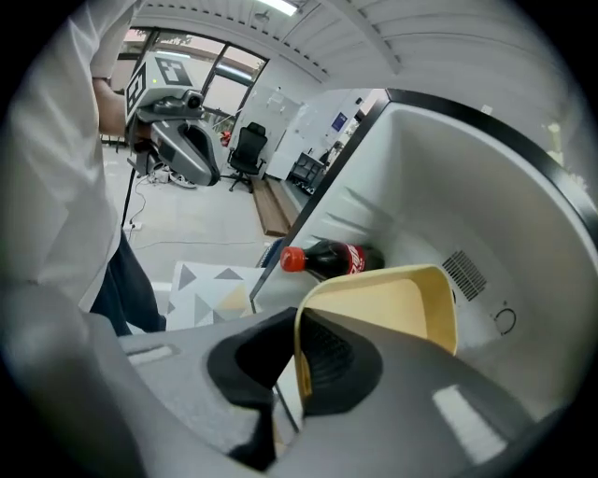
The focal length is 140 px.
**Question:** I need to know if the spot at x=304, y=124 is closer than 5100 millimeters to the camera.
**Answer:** Yes.

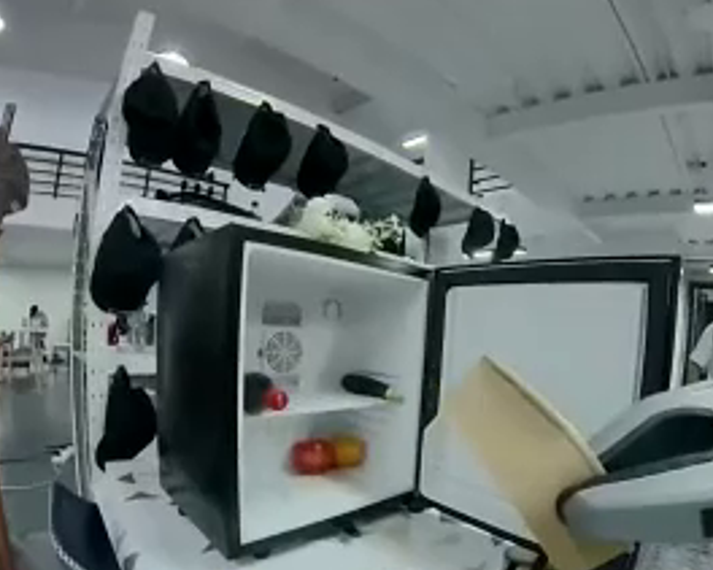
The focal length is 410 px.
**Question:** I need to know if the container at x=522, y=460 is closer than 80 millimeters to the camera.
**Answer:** No.

